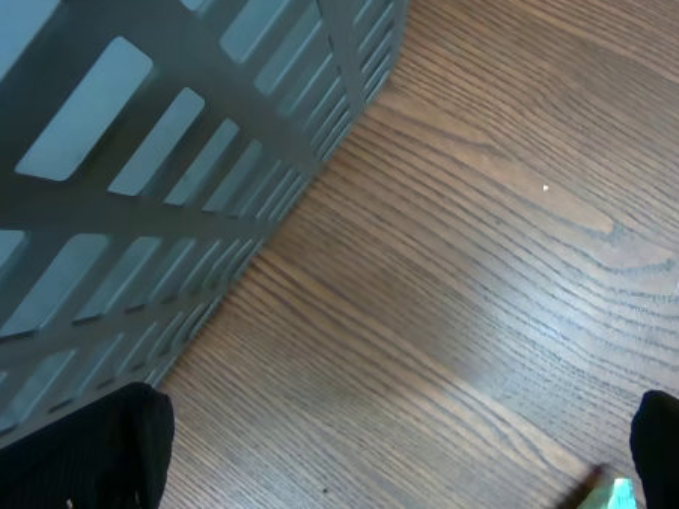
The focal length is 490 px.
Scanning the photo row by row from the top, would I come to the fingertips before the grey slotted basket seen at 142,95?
no
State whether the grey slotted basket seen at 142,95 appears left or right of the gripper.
left
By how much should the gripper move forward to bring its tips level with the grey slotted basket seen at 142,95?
32 millimetres
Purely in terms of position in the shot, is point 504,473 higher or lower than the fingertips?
lower
